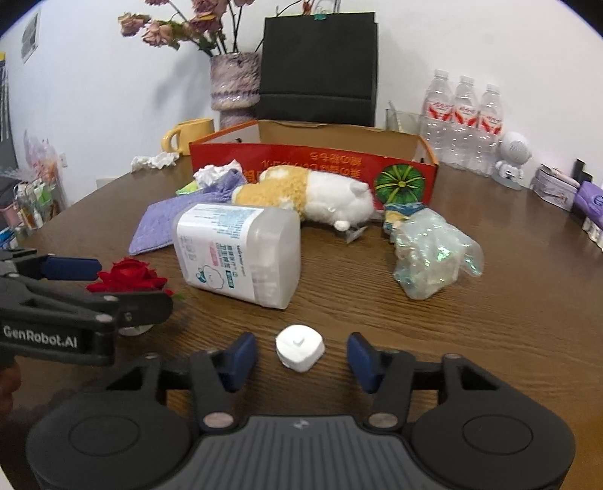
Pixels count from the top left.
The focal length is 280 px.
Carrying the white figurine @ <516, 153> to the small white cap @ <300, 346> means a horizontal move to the left in the frame.
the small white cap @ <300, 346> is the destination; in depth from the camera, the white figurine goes closer
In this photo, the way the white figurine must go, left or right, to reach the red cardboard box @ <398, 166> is left.
